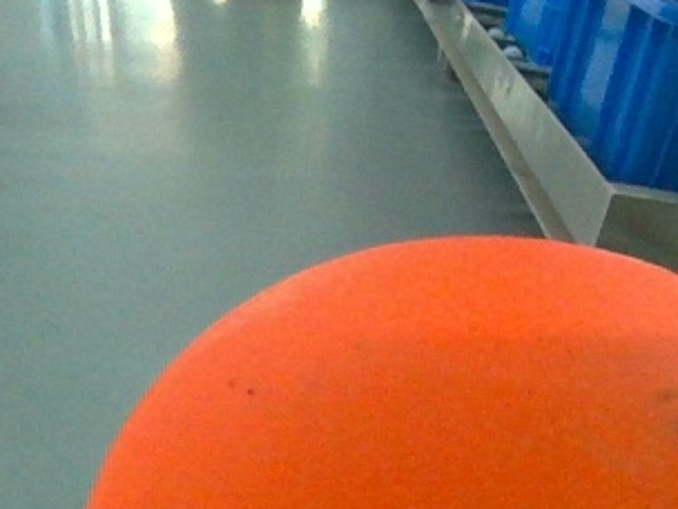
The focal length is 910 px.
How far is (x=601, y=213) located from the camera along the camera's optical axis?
81.4cm

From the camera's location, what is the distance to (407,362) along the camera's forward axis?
2.96 inches

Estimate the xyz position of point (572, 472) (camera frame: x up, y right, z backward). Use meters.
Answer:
(-0.016, 0.018, -0.067)

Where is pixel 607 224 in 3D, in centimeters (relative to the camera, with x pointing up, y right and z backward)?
(2.6, 23.7, -80.7)

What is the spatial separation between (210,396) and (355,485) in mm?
15

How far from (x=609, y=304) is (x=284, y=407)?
31mm

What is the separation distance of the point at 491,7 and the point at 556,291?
5.410 feet

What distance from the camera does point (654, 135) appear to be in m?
0.84

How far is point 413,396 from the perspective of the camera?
0.239ft

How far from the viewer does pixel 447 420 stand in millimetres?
71

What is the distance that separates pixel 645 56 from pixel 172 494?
33.06 inches

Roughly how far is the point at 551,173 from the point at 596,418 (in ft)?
3.07

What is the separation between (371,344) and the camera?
3.04 inches

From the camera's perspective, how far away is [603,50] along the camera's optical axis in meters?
0.96

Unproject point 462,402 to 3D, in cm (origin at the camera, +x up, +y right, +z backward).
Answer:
(-1.2, 1.0, -7.2)

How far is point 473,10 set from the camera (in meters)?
1.63

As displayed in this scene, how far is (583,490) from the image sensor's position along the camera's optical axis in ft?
0.22
